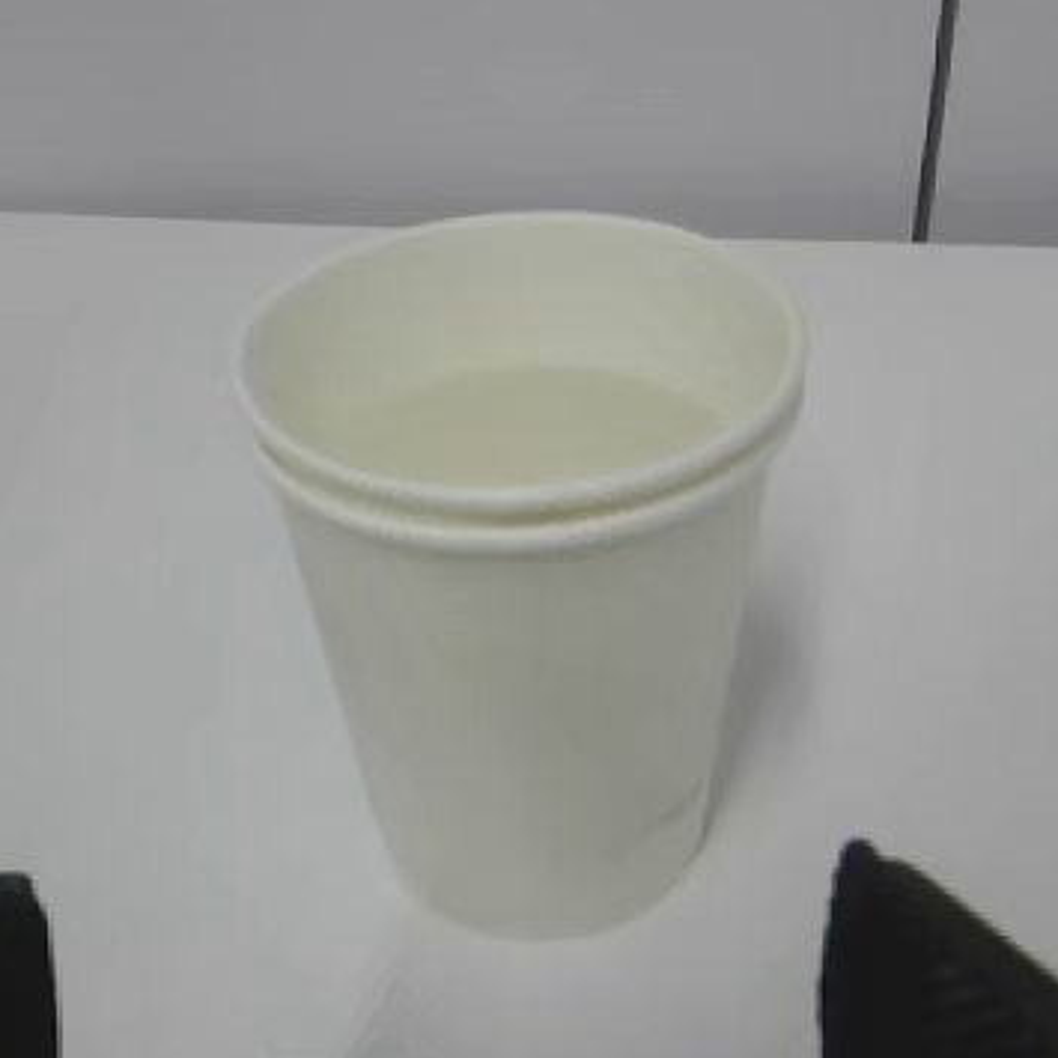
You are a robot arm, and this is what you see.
What depth would a depth sensor at the camera report for the cup? approx. 21.4 cm
Need the cup's length. approx. 10.0 cm
Set the gripper width for the cup: how wide is it? approx. 6.0 cm
